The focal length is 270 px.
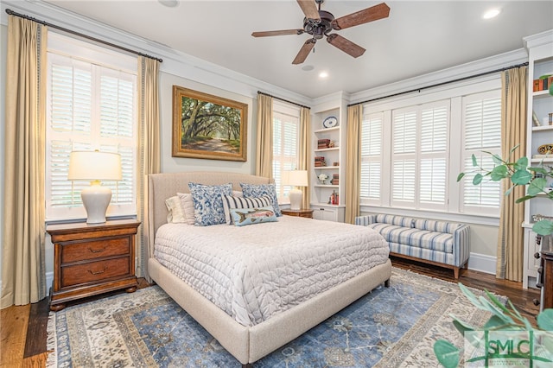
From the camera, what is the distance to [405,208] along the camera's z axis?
458 cm

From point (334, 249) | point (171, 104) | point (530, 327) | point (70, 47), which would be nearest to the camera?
point (530, 327)

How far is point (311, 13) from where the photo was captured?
2.14 meters

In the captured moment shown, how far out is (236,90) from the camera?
4395 mm

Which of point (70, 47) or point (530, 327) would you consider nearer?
point (530, 327)

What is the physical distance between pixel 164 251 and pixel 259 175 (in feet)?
7.30

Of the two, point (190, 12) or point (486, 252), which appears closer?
point (190, 12)

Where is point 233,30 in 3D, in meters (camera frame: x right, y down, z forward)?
(-0.50, -1.79, 3.11)

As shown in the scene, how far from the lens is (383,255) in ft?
9.73

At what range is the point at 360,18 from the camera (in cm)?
220

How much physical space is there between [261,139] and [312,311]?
3.23 metres

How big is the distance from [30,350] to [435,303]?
3.51m

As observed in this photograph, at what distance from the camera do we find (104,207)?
2.84 m

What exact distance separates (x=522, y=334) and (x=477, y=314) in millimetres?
2666

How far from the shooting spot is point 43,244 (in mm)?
2746

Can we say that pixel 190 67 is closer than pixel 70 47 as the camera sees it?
No

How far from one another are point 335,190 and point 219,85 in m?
3.05

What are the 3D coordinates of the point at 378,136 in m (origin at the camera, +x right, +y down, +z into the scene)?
(1.92, -0.88, 5.00)

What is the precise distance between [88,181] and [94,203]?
0.45 m

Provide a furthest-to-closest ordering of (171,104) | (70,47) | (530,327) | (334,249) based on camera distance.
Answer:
(171,104) > (70,47) > (334,249) > (530,327)

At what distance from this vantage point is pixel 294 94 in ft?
17.6

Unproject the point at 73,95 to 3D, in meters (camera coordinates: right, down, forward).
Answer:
(-2.24, -0.98, 2.94)

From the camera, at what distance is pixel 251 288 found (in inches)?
68.6
